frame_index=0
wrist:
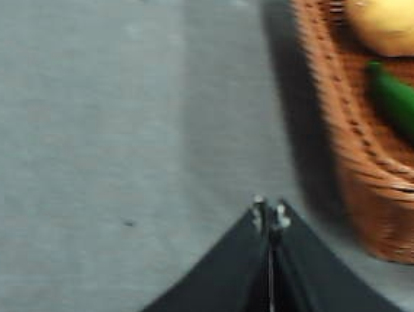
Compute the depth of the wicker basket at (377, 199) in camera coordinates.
26.8 cm.
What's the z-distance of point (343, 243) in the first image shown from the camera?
31.2 cm.
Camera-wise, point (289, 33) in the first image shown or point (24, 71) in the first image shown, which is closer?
Point (24, 71) in the first image shown.
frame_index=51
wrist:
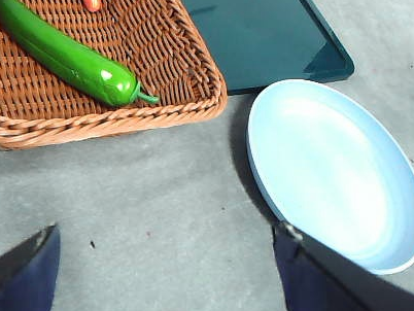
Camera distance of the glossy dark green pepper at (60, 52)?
32.8 cm.
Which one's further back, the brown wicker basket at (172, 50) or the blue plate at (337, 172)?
The blue plate.
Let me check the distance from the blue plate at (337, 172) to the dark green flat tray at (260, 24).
19.2 cm.
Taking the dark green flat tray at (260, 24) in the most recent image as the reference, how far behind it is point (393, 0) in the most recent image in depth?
22.7 cm.
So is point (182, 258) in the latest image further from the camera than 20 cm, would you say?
Yes.
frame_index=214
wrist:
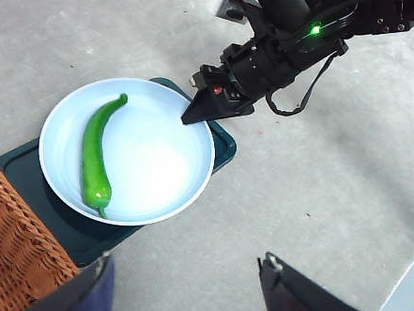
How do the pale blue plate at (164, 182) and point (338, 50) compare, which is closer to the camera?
Point (338, 50).
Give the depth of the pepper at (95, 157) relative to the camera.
47.0 cm.
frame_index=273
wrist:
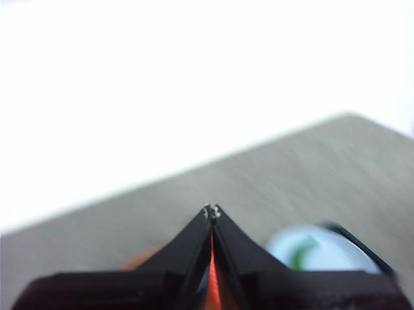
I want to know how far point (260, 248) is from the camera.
9.1 cm.
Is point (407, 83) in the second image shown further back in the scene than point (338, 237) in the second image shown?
Yes.
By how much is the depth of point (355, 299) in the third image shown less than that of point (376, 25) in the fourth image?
48.7 cm.
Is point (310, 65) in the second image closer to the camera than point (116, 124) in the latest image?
Yes.
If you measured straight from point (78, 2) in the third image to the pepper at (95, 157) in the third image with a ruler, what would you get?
32.3 cm.
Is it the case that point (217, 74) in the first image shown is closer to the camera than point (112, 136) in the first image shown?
No.
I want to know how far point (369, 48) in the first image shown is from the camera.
44.7 cm.
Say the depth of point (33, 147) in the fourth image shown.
62.8 cm.
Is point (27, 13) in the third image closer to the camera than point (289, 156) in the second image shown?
No.
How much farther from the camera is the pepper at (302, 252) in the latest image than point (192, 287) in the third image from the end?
27.4 cm.
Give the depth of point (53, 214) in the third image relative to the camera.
45.2 cm.
